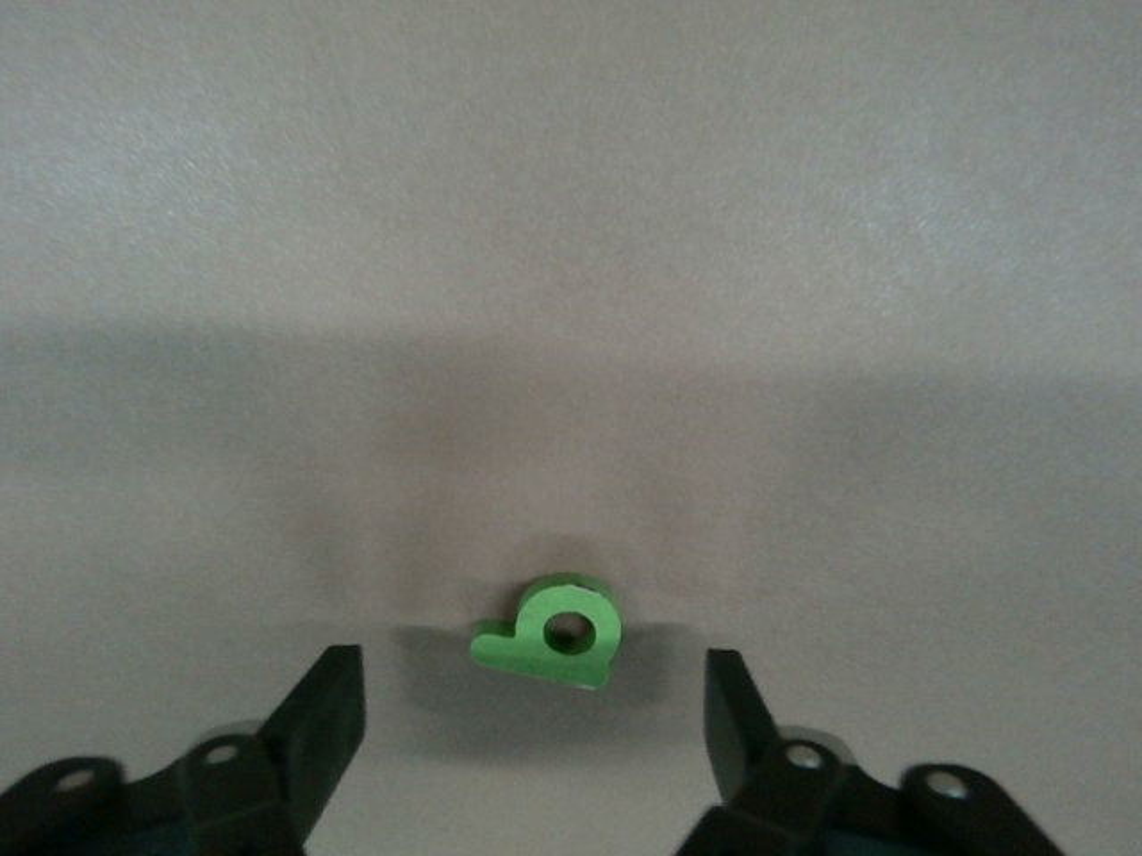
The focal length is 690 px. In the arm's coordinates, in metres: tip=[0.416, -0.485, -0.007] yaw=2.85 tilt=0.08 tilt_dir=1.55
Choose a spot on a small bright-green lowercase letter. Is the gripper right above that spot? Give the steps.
Small bright-green lowercase letter: at (555, 635)
Going straight down, the gripper lands at: (533, 692)
Gap right in the image ≈ 0.006 m
Gap up in the image ≈ 0.015 m
Image right, in the arm's axes = (cos(yaw), sin(yaw)) = (cos(2.85), sin(2.85)) = (-0.958, 0.287)
Image up, in the arm's axes = (-sin(yaw), cos(yaw)) = (-0.287, -0.958)
Move = gap right × image right + gap up × image up = 0.006 × (-0.958, 0.287) + 0.015 × (-0.287, -0.958) = (-0.010, -0.013) m
New position = tip + move = (0.416, -0.485) + (-0.010, -0.013) = (0.406, -0.498) m
Distance to move = √((-0.010)² + (-0.013)²) = 0.016 m
Lined up (within 0.02 m)? 0.016 < 0.02, so yes
